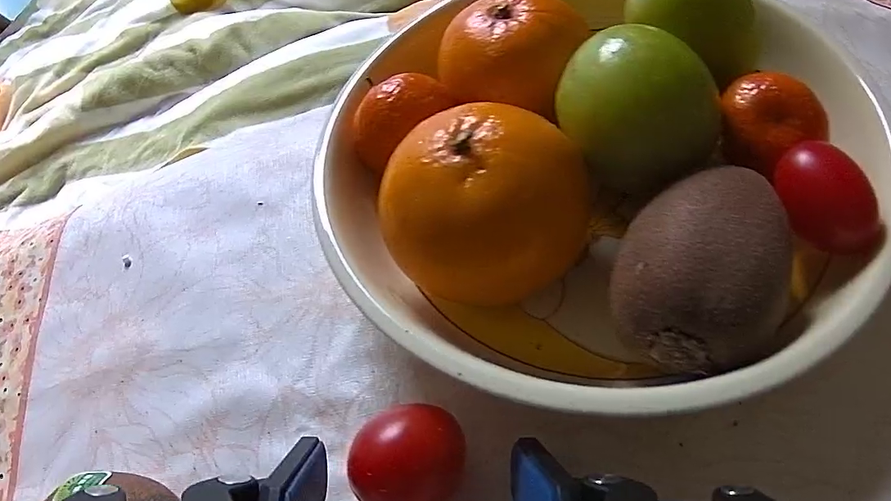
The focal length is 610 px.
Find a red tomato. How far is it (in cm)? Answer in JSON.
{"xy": [407, 455], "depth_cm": 15.3}
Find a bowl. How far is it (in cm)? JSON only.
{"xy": [552, 352], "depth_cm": 17.5}
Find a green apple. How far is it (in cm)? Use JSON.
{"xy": [634, 97], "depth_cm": 16.0}
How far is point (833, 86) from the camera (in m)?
0.171
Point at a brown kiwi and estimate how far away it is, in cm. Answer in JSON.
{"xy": [702, 271], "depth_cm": 13.6}
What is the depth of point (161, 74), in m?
0.679
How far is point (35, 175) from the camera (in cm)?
69.8
